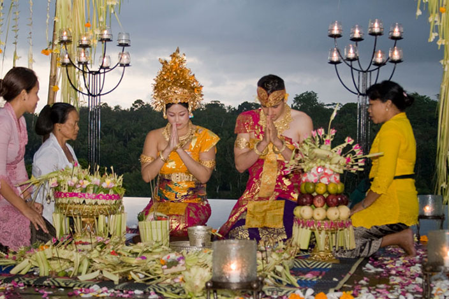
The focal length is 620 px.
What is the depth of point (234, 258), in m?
2.359
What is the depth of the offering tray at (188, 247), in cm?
398.2
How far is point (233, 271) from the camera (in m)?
2.338
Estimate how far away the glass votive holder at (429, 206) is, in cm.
504.3
